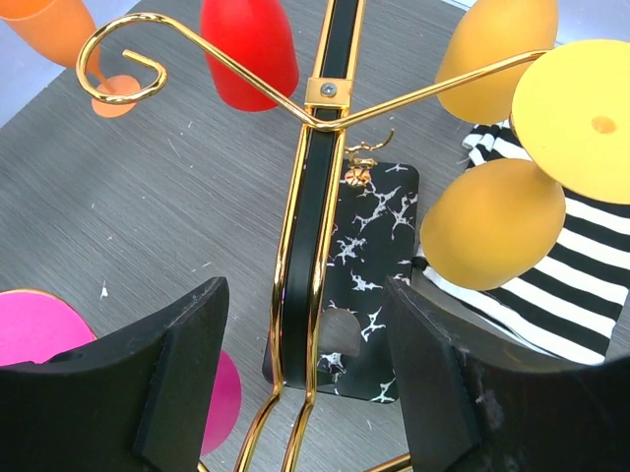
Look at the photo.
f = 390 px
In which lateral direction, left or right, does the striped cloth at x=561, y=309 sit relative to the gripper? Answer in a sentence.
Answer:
The lateral correction needed for the striped cloth at x=561, y=309 is to the right.
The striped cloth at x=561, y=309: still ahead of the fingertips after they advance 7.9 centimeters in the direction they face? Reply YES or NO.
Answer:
YES
